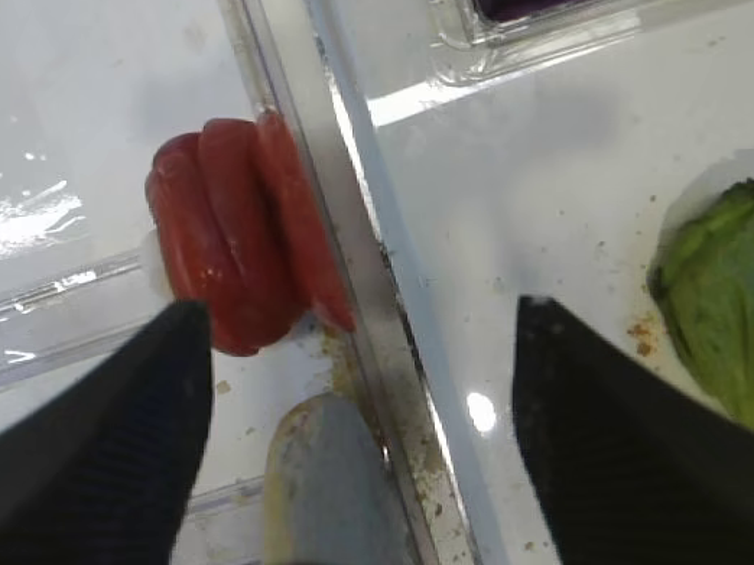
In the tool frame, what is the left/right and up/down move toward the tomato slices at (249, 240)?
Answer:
left 36 mm, down 32 mm
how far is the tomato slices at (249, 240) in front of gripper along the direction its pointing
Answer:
108 mm
